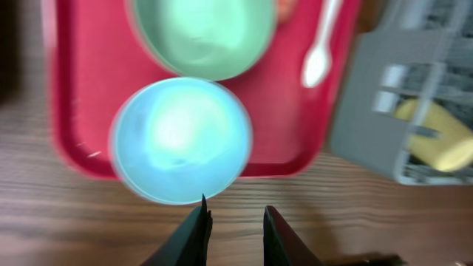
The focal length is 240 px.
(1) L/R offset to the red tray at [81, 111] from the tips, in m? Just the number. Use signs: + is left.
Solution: 0.145
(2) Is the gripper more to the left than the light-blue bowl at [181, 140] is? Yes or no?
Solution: no
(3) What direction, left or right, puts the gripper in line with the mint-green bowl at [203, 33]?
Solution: left
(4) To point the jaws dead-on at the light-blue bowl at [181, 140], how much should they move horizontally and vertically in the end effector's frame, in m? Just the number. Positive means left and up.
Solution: [0.057, -0.043]
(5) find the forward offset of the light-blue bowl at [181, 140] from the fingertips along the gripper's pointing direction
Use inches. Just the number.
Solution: 5.8
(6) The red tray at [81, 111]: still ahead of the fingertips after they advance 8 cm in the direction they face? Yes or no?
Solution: yes
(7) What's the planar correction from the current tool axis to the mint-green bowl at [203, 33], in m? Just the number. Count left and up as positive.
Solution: [0.033, 0.057]
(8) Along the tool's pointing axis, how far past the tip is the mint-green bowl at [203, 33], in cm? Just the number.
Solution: 18.9
